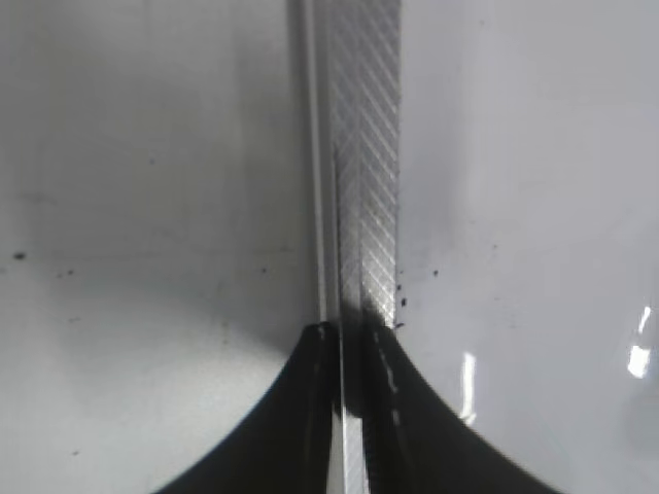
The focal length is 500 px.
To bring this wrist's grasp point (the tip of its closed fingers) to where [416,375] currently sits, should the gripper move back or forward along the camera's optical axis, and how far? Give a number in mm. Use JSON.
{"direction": "back", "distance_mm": 27}

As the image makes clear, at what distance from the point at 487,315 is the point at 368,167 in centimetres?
6.1

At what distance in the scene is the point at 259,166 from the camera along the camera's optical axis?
10.7cm

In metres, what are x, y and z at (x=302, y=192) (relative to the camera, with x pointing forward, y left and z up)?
(0.112, 0.006, 0.008)

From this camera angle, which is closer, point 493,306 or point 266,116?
point 266,116

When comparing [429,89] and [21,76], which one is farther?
[429,89]

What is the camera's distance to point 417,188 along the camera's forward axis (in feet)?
0.396

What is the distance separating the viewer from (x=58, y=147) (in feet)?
0.306

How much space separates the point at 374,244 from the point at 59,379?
0.073 metres

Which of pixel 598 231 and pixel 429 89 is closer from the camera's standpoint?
pixel 429 89

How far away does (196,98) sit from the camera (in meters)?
0.099

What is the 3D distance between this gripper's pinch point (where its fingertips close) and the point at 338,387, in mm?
6

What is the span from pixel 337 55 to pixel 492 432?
12.2cm

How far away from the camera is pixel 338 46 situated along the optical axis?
0.328ft

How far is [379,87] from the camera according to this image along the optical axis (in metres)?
0.105

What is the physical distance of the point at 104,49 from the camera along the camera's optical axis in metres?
0.091

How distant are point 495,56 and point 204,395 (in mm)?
104

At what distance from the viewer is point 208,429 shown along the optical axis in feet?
0.403

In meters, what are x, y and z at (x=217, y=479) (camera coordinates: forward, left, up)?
(0.063, 0.014, -0.031)

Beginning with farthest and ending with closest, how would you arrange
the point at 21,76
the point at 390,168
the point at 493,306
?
the point at 493,306 → the point at 390,168 → the point at 21,76

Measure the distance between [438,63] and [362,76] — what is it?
21mm

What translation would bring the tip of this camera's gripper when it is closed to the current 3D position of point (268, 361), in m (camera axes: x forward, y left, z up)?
(0.002, 0.017, 0.000)

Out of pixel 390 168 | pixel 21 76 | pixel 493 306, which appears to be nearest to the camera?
pixel 21 76

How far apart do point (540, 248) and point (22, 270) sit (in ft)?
0.405

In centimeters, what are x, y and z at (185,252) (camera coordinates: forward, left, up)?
(10.8, 3.1, -0.5)

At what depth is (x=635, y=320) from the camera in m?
0.163

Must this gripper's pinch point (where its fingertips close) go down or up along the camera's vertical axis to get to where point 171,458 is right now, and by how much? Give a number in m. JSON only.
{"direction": "down", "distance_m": 0.023}
